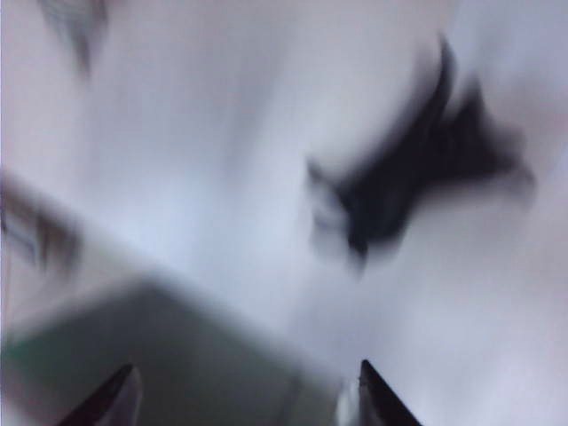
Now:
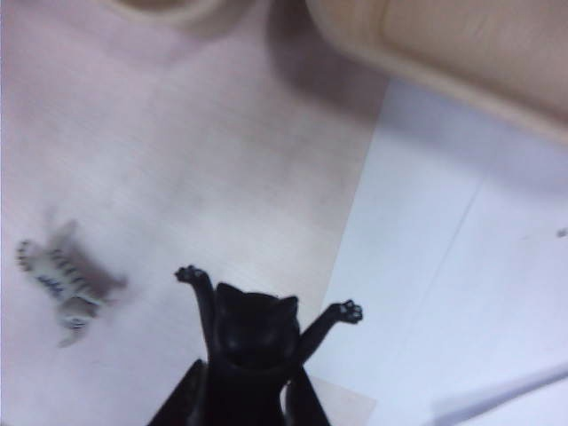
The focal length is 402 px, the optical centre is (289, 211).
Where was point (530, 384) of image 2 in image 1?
out of view
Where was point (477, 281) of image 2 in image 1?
out of view
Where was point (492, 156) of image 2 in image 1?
out of view
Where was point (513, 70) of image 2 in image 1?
out of view
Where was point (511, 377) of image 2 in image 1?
out of view
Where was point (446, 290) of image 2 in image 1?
out of view
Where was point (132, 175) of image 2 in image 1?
out of view
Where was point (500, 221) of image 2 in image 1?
out of view
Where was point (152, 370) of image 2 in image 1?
[192, 107]
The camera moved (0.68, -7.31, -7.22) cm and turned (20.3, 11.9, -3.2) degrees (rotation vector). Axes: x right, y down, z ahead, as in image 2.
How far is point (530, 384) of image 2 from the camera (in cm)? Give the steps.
In image 1: out of view, so can't triangulate
Depth: about 18.5 cm
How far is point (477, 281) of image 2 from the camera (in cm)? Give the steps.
In image 1: out of view, so can't triangulate
Depth: about 19.2 cm
